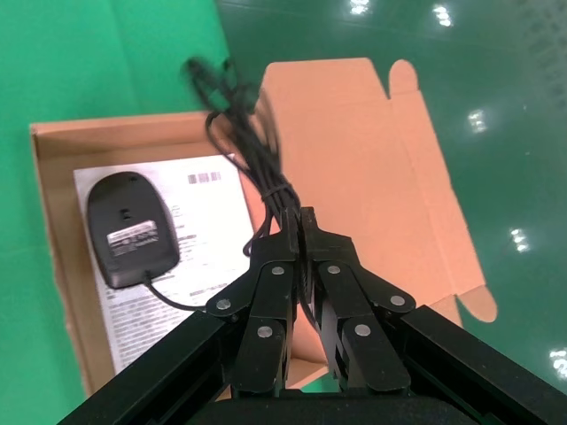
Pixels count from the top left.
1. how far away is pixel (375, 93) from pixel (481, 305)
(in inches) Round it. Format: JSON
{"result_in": 11}
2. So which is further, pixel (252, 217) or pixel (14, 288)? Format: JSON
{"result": "pixel (252, 217)"}
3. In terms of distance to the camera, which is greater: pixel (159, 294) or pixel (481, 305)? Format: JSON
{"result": "pixel (481, 305)"}
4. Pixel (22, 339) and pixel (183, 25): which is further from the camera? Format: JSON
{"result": "pixel (183, 25)"}
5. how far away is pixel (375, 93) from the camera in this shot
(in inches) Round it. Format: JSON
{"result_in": 18}
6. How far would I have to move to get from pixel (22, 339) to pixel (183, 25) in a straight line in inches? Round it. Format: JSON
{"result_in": 13}
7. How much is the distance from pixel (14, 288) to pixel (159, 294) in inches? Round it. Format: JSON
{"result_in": 4}
